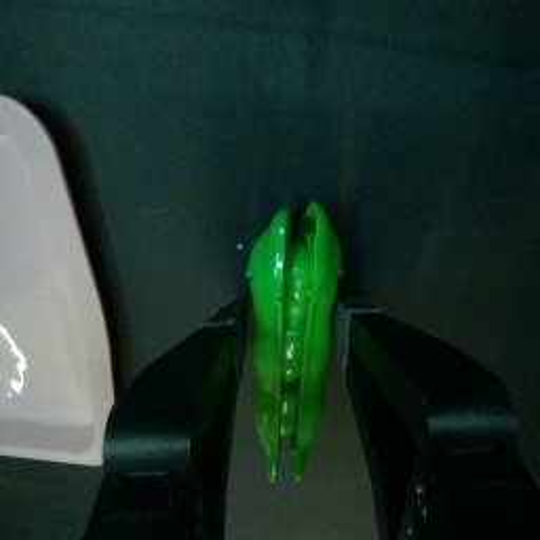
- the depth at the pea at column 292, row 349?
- approximately 124 mm
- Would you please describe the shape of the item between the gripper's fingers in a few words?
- Long and narrow, with tapered ends.
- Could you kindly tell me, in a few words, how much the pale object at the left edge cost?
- Sorry, the photo can't show that.
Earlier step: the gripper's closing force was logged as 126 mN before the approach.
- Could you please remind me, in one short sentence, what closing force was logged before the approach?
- The logged closing force was 126 mN.
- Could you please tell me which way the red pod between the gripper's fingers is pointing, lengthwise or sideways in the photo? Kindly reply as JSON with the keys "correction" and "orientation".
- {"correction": "The pod is green, not red.", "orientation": "lengthwise, running up and down the photo"}
